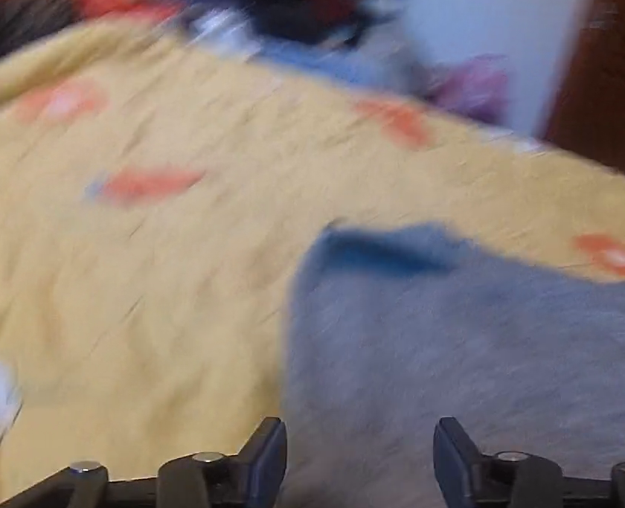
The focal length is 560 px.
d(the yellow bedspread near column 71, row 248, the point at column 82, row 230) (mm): 22
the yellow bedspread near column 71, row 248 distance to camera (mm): 302
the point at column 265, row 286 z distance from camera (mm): 313
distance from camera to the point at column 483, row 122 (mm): 2173
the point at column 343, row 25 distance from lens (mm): 1901
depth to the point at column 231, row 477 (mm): 97
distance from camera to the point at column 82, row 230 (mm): 321
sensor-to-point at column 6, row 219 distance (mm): 313
